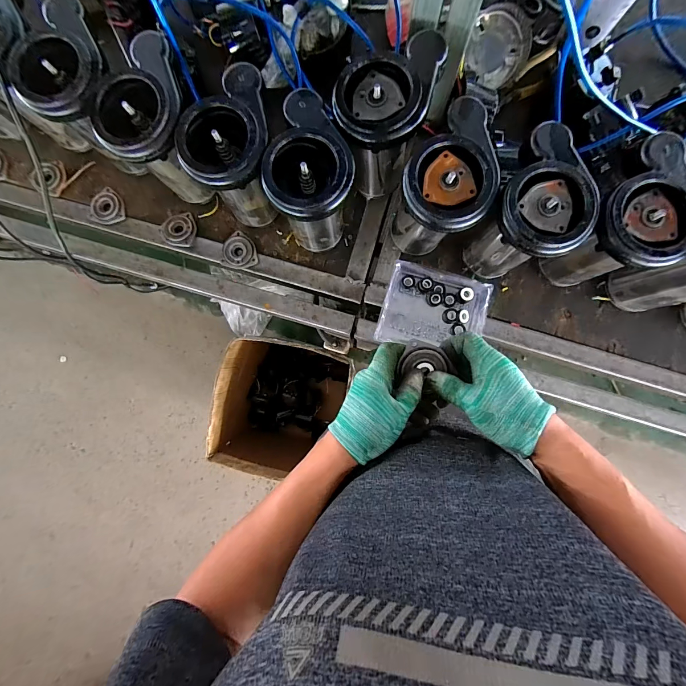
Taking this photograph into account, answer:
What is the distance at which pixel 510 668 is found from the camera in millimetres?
165

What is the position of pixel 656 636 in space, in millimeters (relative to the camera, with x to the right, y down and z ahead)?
(169, 158, 174)

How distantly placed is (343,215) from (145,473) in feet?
4.466

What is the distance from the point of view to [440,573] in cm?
22.0

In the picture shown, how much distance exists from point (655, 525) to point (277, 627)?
320mm

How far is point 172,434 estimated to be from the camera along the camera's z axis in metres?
1.388

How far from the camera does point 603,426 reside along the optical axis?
4.173ft

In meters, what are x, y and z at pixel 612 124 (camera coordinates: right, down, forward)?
(0.420, -0.341, 0.504)

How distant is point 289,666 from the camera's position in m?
0.176

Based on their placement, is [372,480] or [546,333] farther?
[546,333]

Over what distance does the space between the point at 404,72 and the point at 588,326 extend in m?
0.502

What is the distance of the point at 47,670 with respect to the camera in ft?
4.224

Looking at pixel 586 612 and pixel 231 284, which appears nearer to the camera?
pixel 586 612

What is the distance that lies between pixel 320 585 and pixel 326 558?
0.082 ft

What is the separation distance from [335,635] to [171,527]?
1480mm

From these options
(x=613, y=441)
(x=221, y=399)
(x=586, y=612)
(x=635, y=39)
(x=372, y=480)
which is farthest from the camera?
(x=613, y=441)

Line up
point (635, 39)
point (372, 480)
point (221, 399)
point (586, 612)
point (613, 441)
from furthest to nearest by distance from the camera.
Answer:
point (613, 441)
point (221, 399)
point (635, 39)
point (372, 480)
point (586, 612)

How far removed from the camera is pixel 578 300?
1.873 ft

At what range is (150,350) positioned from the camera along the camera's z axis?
1.426 m

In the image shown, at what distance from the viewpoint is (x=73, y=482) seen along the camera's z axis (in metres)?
1.331

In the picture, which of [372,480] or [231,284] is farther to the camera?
[231,284]

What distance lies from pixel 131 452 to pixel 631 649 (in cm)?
161.3

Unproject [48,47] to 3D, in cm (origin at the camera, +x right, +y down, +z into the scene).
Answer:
(-40.3, -40.5, 44.1)
